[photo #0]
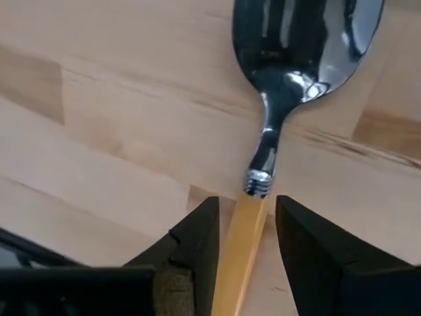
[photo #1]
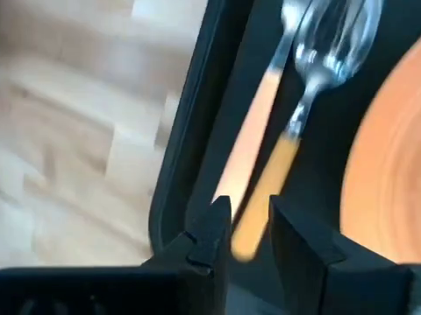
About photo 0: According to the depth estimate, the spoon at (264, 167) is 11.4 cm from the camera.
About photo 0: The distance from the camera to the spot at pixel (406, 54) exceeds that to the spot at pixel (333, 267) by 2.5 cm.
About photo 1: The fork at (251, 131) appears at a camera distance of 18.5 cm.
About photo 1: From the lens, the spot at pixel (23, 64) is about 27.3 cm away.
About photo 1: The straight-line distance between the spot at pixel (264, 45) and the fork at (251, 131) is 5.7 cm.
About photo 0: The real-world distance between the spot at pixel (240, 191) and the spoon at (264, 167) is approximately 2.1 cm.
